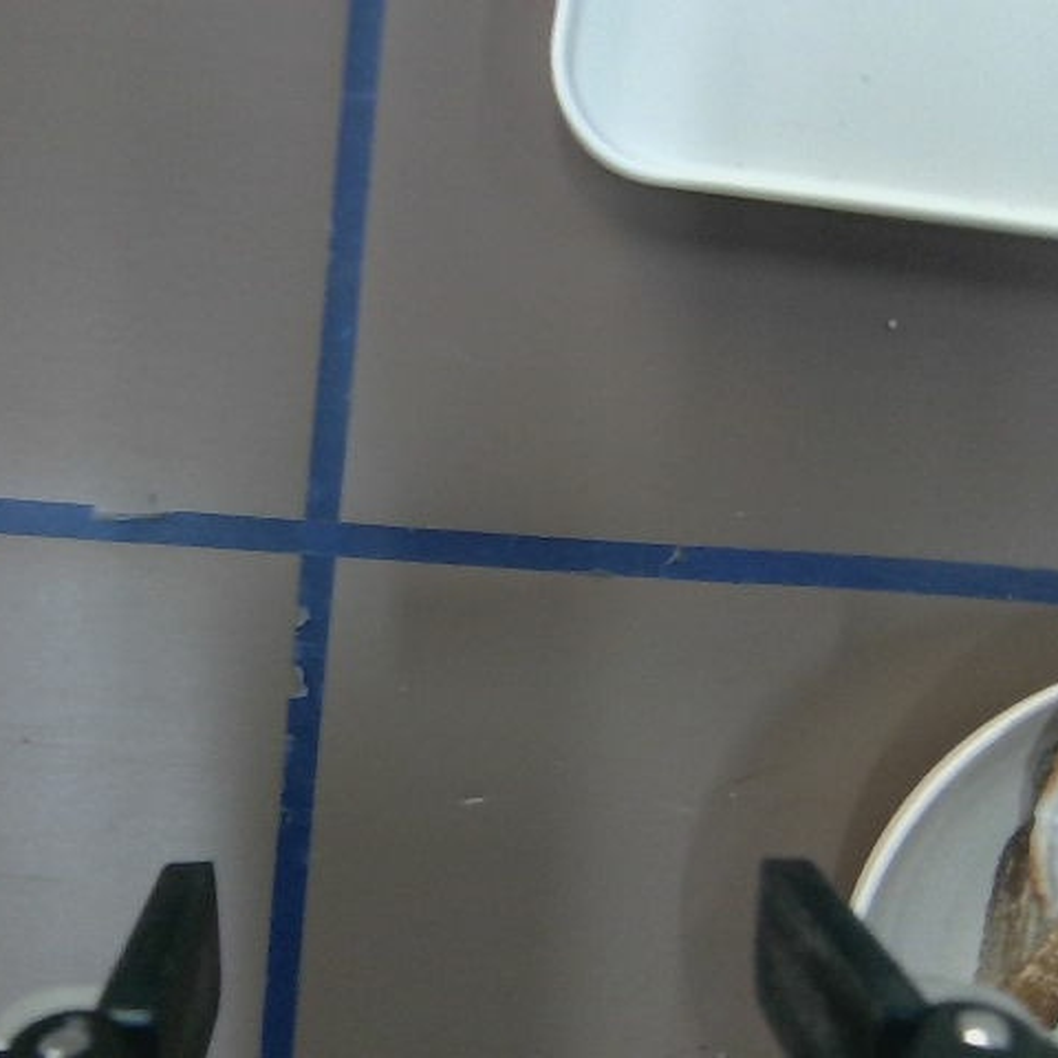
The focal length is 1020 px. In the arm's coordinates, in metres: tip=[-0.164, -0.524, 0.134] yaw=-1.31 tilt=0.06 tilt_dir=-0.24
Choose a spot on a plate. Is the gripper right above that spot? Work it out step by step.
Plate: at (951, 111)
Where the gripper would land: (435, 704)
Offset right in the picture ≈ 0.142 m
Offset up in the picture ≈ 0.161 m
Picture right, in the arm's axes = (cos(yaw), sin(yaw)) = (cos(-1.31), sin(-1.31)) = (0.258, -0.966)
Picture up, in the arm's axes = (-sin(yaw), cos(yaw)) = (0.966, 0.258)
Move = offset right × picture right + offset up × picture up = 0.142 × (0.258, -0.966) + 0.161 × (0.966, 0.258) = (0.192, -0.096) m
Target = tip + move = (-0.164, -0.524) + (0.192, -0.096) = (0.028, -0.620) m
Length of the move = √(0.192² + (-0.096)²) = 0.215 m
Lined up (within 0.02 m)? 0.215 ≥ 0.02, so no
